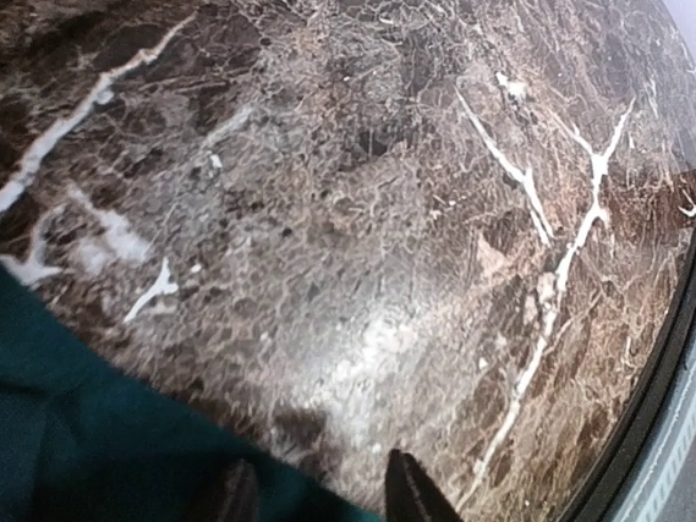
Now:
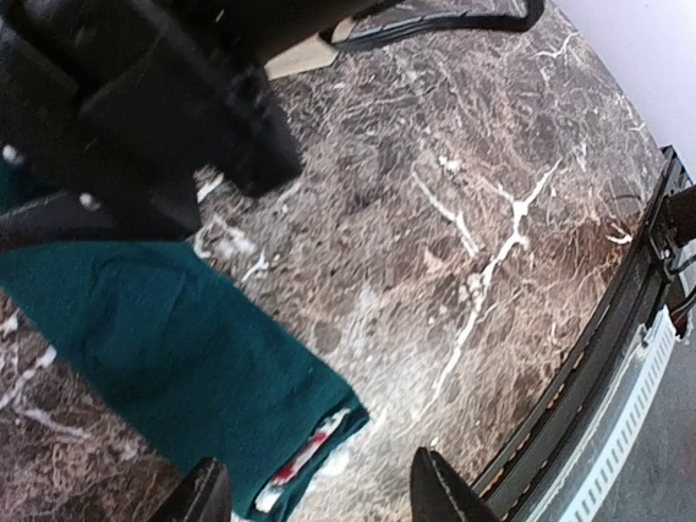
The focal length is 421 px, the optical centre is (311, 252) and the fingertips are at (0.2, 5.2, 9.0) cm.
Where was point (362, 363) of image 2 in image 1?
[364, 457]
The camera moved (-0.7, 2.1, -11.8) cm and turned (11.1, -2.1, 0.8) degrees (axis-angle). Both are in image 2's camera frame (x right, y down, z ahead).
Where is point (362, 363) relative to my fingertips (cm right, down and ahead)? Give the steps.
Same point in image 1: (364, 457)
Lens distortion: significant, but it mostly cancels in the depth
Without the rotation = (364, 457) rotated by (-11.1, 2.1, -0.8) degrees = (391, 571)
Disparity in y = 571 - 363 = 208 px
Pixels from centre = 571 - 252 = 319 px
Depth = (focal length * move down - pixels from centre * move ahead) / disparity = (421 * 2.1 - 319 * (-11.8)) / 208 = (884.1 - (-3764.2)) / 208 = 4648.3 / 208 = 22.3 cm
Right of the camera: about 2.8 cm
Down from the camera: about 6.1 cm
From the fingertips = (right, down, depth) - fingertips = (2.8, 6.1, 22.3) - (0.2, 5.2, 9.0) = (2.6, 0.9, 13.3) cm
Between the fingers? no
